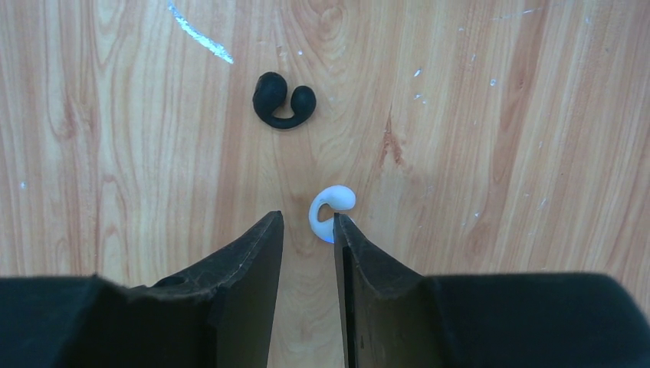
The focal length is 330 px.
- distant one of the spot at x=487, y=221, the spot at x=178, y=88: spot at x=487, y=221
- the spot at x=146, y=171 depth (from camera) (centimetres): 14.8
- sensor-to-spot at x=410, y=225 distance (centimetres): 17.4
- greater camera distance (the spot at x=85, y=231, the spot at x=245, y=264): spot at x=85, y=231
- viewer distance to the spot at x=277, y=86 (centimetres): 13.7
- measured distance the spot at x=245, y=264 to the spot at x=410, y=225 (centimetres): 11.0
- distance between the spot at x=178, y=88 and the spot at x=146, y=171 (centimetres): 4.0
